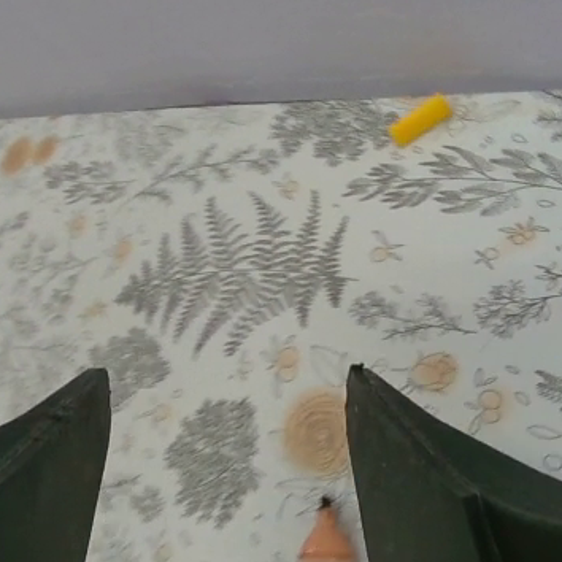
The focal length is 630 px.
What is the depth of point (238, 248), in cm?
35.4
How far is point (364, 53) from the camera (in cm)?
32.5
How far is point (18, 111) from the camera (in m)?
0.56
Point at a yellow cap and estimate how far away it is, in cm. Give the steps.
Location: (418, 121)
Edges: (390, 138), (448, 102)
Apparent size = √((448 − 390)² + (138 − 102)²) = 68 px
Physical size ≈ 3.2 cm
Depth = focal length × physical size / apparent size = 630 × 3.2 / 68 = 29.6 cm
